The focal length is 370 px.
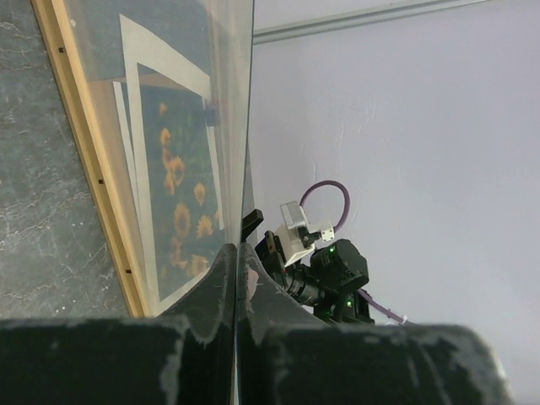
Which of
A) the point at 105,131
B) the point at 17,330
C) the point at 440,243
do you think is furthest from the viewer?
the point at 440,243

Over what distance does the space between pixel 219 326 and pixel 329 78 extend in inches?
37.86

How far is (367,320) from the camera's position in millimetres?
565

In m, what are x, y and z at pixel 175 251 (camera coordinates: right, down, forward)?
(-0.136, 0.071, 0.515)

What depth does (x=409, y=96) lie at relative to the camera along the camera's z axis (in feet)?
3.041

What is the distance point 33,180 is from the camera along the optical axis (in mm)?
280

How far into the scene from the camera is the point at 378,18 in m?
0.902

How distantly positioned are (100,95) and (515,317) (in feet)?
3.531

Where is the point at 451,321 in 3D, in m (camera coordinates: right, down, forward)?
(0.475, 0.312, 0.989)

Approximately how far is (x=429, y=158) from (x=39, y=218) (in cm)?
88.7

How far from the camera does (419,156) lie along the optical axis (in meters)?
0.942

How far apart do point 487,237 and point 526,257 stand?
4.04 inches

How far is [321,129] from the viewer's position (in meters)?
0.972

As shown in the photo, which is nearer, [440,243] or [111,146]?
[111,146]

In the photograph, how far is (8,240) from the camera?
254 mm

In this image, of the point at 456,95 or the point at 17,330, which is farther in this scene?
the point at 456,95

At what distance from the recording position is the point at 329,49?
941 millimetres

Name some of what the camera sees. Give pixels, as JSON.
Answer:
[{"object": "clear pane", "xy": [224, 126]}]
